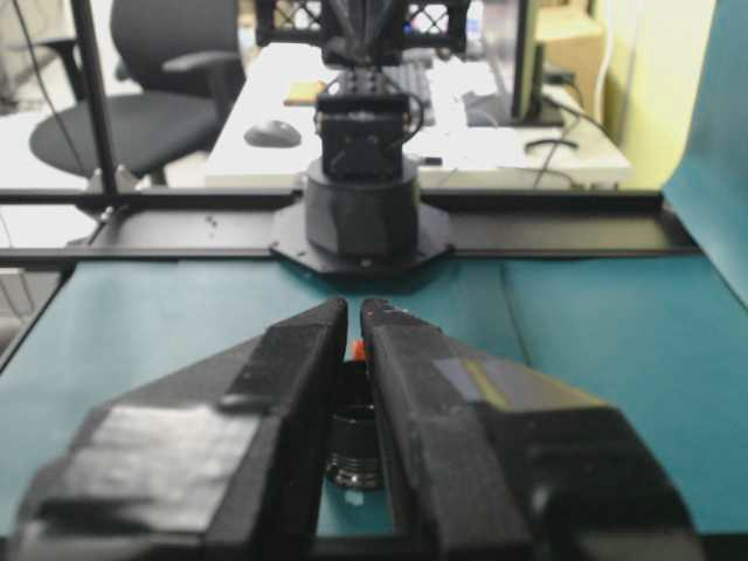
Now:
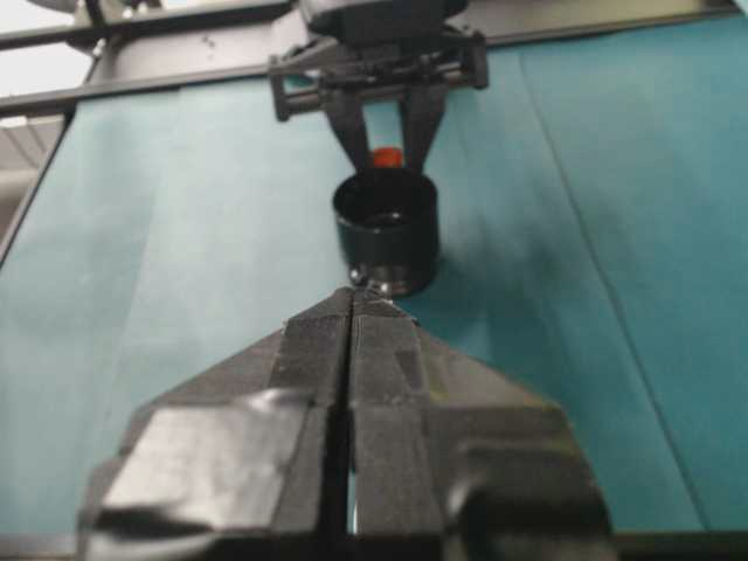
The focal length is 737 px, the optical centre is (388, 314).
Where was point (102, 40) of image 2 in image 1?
[110, 207]
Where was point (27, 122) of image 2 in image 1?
[21, 272]
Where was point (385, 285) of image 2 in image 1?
[355, 477]
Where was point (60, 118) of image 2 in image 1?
[57, 274]
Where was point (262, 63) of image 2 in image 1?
[260, 247]
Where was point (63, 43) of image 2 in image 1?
[72, 205]
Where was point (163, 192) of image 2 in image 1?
[148, 357]
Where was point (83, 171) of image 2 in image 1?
[73, 327]
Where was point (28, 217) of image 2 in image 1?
[10, 366]
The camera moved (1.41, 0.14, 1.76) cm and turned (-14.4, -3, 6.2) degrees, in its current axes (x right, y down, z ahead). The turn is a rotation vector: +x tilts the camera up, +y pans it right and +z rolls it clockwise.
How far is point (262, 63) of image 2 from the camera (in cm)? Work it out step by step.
Match in image 1: (260, 247)
Lens distortion: small
Without the rotation = (260, 247) rotated by (14.4, 3, -6.2) degrees = (277, 67)
Parallax in x = 277 - 262 = 15 px
Pixels from centre = 277 - 388 = -111 px
Depth = (focal length * move right - pixels from centre * move ahead) / parallax = (737 * 1.41 - (-111) * 1.76) / 15 = (1039.17 - (-195.36)) / 15 = 1234.53 / 15 = 82.3 cm
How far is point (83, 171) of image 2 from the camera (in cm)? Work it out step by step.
Match in image 1: (73, 327)
Lens distortion: small
Without the rotation = (73, 327) rotated by (14.4, 3, -6.2) degrees = (105, 173)
Parallax in x = 105 - 83 = 22 px
Pixels from centre = 105 - 388 = -283 px
Depth = (focal length * move right - pixels from centre * move ahead) / parallax = (737 * 1.41 - (-283) * 1.76) / 22 = (1039.17 - (-498.08)) / 22 = 1537.25 / 22 = 69.9 cm
